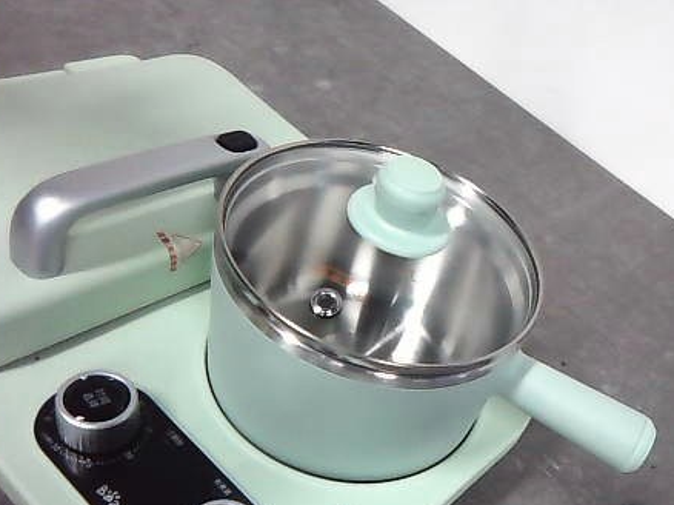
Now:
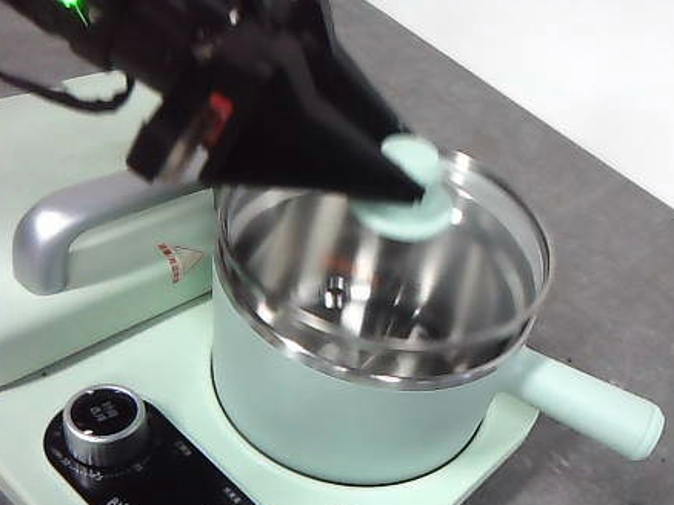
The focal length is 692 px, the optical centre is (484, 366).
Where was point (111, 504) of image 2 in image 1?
[100, 491]
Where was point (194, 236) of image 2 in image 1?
[195, 224]
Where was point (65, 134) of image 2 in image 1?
[66, 117]
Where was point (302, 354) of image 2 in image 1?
[299, 348]
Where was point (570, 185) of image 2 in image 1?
[569, 189]
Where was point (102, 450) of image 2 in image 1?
[93, 436]
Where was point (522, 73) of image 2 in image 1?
[526, 75]
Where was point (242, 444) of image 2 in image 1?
[234, 435]
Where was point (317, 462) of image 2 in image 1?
[310, 457]
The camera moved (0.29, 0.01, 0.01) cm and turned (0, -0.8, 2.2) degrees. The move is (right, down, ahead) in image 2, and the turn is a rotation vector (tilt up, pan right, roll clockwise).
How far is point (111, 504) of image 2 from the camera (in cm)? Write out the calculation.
Match in image 1: (100, 491)
Lens distortion: small
With the camera's turn undone = (100, 491) rotated by (0, 0.8, -2.2) degrees = (118, 504)
Parallax in x = 118 - 111 = 7 px, too small to triangulate
Depth by eye ≈ 30.6 cm
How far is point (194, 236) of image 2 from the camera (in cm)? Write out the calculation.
Match in image 1: (195, 224)
Lens distortion: small
With the camera's turn undone = (195, 224) rotated by (0, 0.8, -2.2) degrees = (201, 236)
Parallax in x = 201 - 194 = 7 px, too small to triangulate
Depth by eye ≈ 37.5 cm
